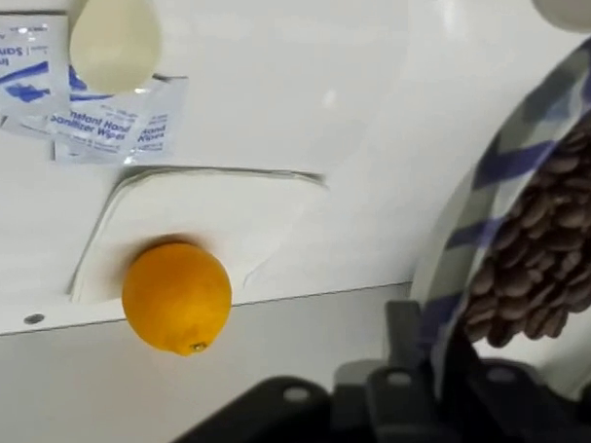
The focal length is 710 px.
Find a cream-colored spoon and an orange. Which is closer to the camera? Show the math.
Cream-colored spoon: pixel (116, 31), depth ≈ 27.0 cm
Orange: pixel (177, 284), depth ≈ 39.9 cm
Compare the depths: 27.0 < 39.9
Closer: cream-colored spoon
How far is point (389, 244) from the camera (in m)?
0.53
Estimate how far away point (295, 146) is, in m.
0.39
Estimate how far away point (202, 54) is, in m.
0.31
